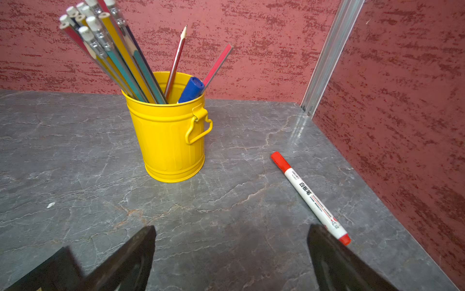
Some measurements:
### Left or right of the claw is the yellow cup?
left

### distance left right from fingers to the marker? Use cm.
right by 11.1

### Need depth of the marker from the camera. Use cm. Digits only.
22.0

